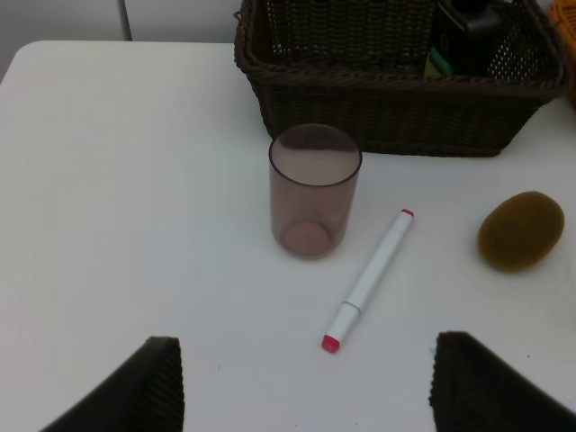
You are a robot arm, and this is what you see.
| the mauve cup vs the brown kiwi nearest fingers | The mauve cup |
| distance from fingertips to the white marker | 0.318 m |
